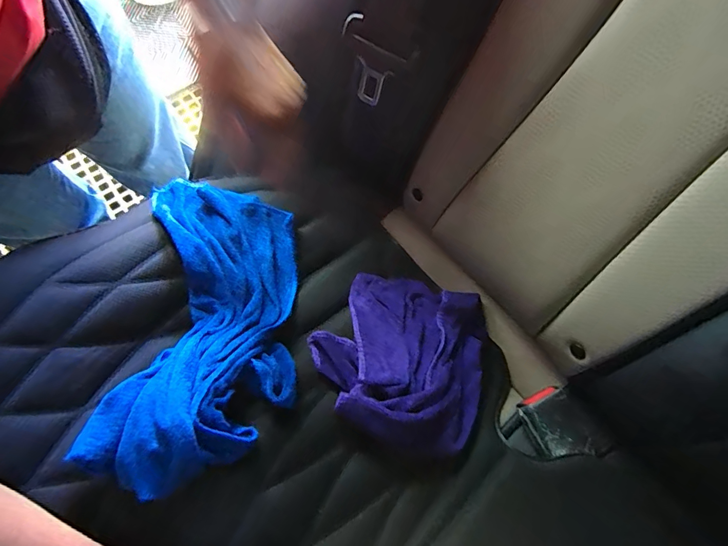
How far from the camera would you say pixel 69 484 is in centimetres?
34.2

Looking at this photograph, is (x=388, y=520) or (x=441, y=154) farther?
(x=441, y=154)

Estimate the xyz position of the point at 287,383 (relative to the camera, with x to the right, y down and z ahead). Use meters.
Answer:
(-0.075, 0.108, 0.397)

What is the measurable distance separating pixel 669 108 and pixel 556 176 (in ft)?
0.31

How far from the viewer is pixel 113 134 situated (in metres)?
0.61

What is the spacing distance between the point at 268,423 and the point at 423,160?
35.0 cm

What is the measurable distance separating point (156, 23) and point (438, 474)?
5.417ft

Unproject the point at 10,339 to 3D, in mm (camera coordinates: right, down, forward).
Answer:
(-322, 60, 371)

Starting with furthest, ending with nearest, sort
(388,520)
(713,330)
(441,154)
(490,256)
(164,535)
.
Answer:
(441,154), (490,256), (388,520), (164,535), (713,330)

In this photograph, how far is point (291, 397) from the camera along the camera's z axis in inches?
15.54

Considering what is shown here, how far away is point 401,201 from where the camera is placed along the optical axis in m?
0.53

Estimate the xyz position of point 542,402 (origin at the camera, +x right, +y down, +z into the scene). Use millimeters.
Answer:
(186, 134, 423)

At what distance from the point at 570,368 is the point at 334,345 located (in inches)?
9.52

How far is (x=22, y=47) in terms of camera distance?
0.34 meters

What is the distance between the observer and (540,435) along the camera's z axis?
421 millimetres

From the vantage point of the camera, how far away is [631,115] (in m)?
0.30

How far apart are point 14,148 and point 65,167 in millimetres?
322

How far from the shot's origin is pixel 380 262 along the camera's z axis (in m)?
0.52

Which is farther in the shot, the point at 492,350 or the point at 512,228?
the point at 492,350

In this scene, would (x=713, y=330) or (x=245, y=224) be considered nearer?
(x=713, y=330)

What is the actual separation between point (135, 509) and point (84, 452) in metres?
0.07

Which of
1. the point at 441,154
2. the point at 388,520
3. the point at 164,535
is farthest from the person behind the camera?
the point at 441,154

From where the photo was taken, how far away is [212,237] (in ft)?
1.46
